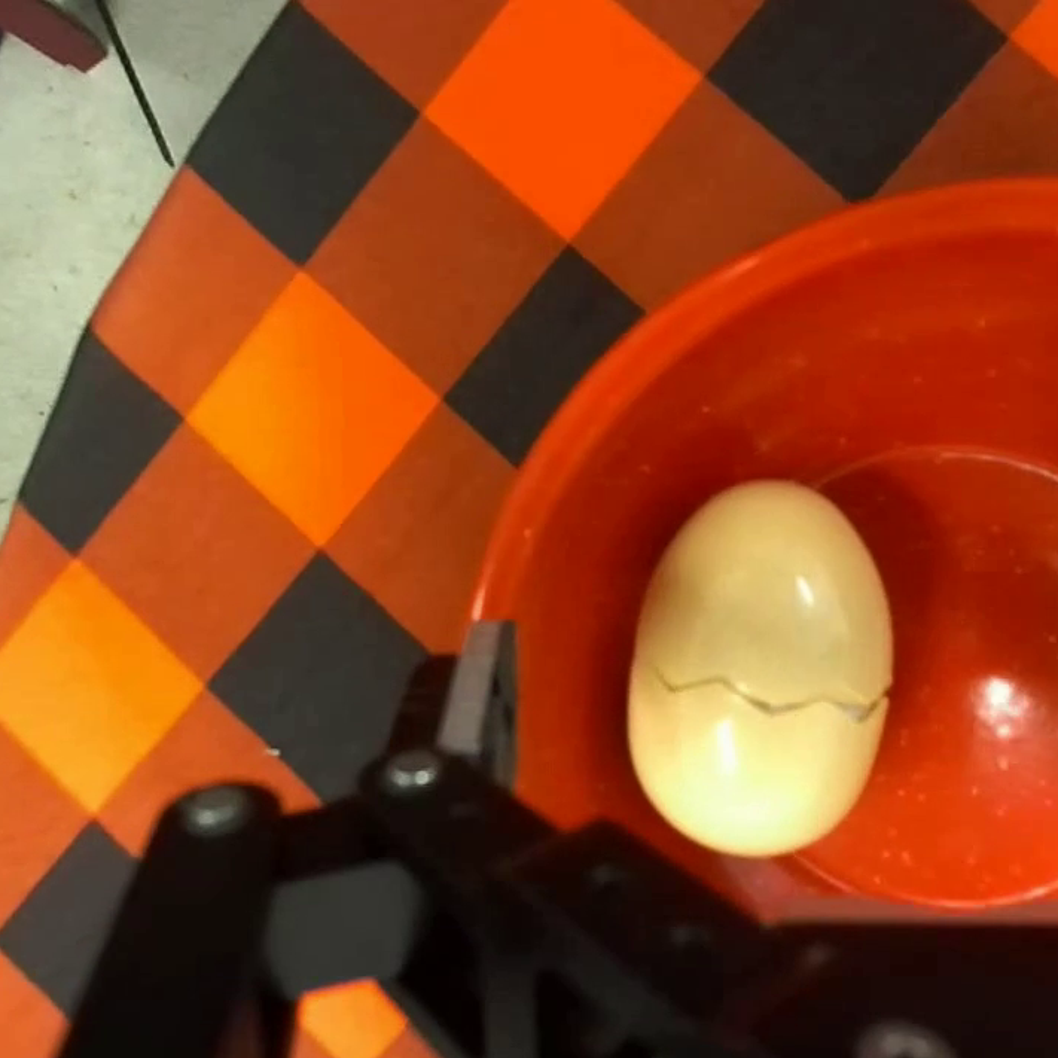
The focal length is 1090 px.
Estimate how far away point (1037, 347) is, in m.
0.177
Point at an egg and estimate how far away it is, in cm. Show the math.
Position in the image: (765, 637)
Endpoints: (735, 855), (788, 482)
Apparent span = sqrt((788 - 735)^2 + (855 - 482)^2) = 377 px
Real span ≈ 6.1 cm
Distance = focal length * real span / apparent span = 1090 * 6.1 / 377 = 17.6 cm
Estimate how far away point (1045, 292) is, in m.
0.164
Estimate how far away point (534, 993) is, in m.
0.095
